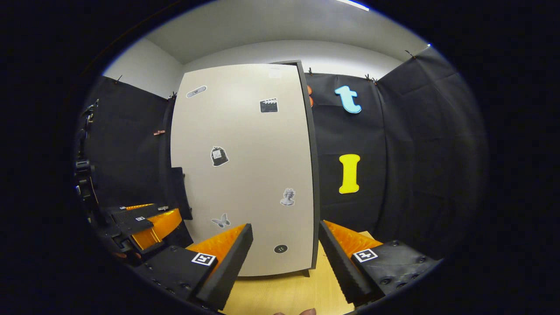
Question: For the log: distance between the spot at [239, 87] and the spot at [210, 85] in m?
Answer: 0.073 metres

Question: What's the difference between how far the spot at [392, 127] is and how far the spot at [234, 223] is from the camera in m?
Answer: 0.369 metres

Question: What distance separates the spot at [357, 68] from the camera in m?
Answer: 0.771 metres

Question: Let me check the distance from the spot at [315, 211] to the spot at [357, 68]. Report lengths in m.
Answer: 1.217 metres

Question: Along the viewing direction, how far away is the spot at [239, 87] in m?
Answer: 0.267 metres

Question: how far away is the spot at [315, 211] from the camera in this shot
Report lengths in m.
Answer: 0.284 metres

